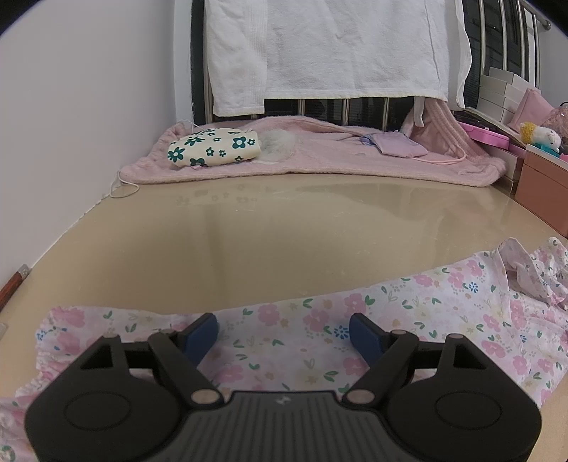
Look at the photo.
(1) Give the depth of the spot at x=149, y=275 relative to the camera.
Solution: 20.9cm.
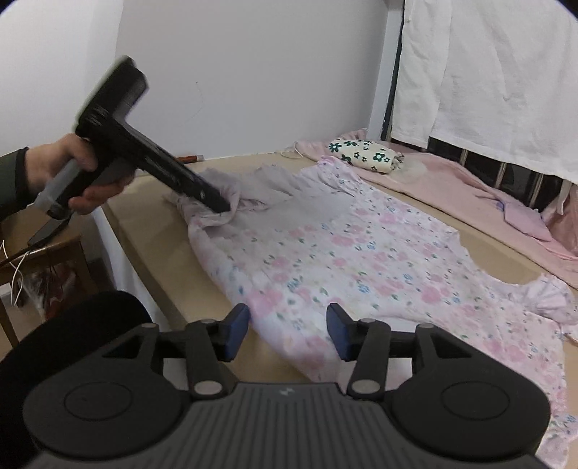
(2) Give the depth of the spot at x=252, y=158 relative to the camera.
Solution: 57.8cm.
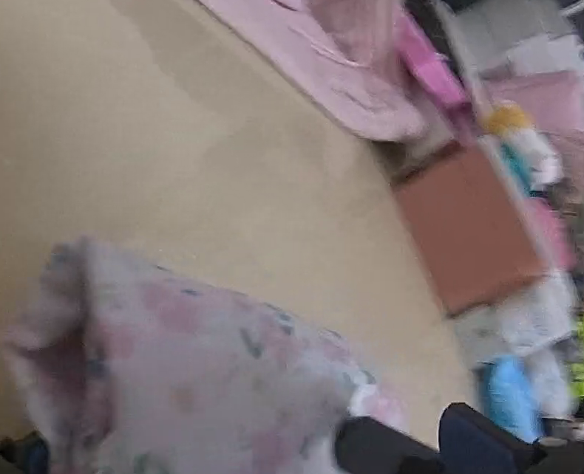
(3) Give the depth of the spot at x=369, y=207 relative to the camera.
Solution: 55.7cm.
